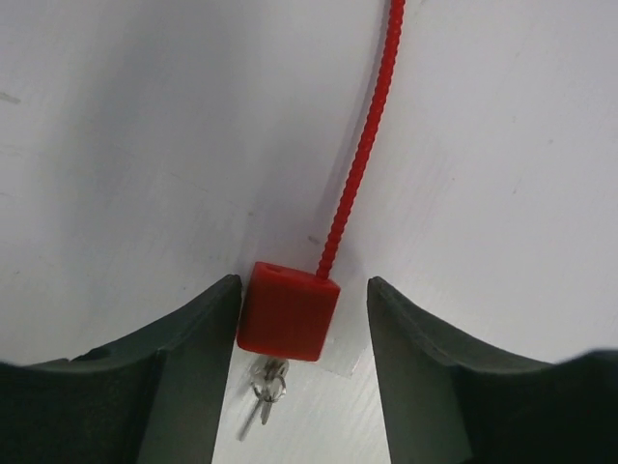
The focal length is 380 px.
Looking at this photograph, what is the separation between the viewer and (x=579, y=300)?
18.3 cm

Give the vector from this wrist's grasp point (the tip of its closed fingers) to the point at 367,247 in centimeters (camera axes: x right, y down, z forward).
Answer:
(2.7, -1.4, 0.8)

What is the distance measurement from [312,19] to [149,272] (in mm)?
113

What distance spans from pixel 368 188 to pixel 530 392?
0.377 ft

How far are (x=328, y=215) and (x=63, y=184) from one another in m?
0.10

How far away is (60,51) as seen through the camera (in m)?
0.12

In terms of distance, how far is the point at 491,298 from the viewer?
17.3 cm

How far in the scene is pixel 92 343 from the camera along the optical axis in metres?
0.14

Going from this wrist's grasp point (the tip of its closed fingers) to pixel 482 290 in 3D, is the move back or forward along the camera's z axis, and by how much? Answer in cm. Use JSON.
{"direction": "forward", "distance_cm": 2.2}

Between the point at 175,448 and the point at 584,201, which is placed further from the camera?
the point at 584,201

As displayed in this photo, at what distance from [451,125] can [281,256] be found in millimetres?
89

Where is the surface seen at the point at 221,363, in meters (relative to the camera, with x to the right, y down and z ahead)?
(-0.029, 0.041, 0.120)

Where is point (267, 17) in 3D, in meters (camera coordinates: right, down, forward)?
(-0.016, -0.080, 0.136)

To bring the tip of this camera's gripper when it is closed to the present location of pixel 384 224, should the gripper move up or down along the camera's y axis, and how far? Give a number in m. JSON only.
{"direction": "up", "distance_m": 0.024}

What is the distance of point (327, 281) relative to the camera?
0.15m

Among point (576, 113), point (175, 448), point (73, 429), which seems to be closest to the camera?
point (73, 429)

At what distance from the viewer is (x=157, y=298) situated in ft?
0.47

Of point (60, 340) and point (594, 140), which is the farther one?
point (594, 140)

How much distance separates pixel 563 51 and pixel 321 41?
108 millimetres

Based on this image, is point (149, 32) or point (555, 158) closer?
point (149, 32)

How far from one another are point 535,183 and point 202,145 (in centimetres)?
14.5

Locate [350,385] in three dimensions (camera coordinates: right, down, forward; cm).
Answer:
(1.7, 6.5, 16.6)

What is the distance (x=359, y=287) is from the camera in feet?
0.52

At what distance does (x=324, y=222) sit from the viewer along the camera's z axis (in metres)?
0.15

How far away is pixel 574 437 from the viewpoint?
0.129 ft

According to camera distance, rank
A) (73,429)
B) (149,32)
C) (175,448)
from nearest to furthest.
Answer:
(73,429) → (175,448) → (149,32)

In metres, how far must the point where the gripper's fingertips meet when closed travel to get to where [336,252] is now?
0.02
